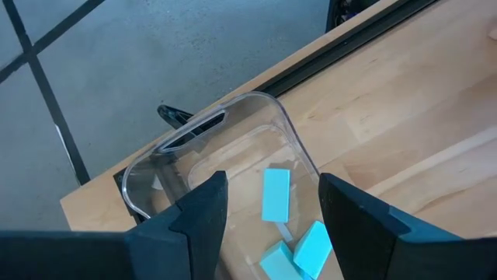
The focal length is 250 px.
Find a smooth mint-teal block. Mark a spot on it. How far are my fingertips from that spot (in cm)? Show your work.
Where the fingertips would meet: pixel (273, 186), depth ≈ 11.0 cm
Smooth mint-teal block: pixel (276, 176), depth ≈ 30.4 cm
Forward = object depth - fingertip depth = 30.4 - 11.0 = 19.4 cm
Right of the fingertips ≈ 2.2 cm
Down from the fingertips ≈ 2.1 cm
Straight-line distance = √(forward² + right² + down²) = √(19.4² + 2.2² + 2.1²) = 19.6 cm
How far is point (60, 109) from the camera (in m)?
1.395
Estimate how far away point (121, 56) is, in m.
1.310
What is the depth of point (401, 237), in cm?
5.7
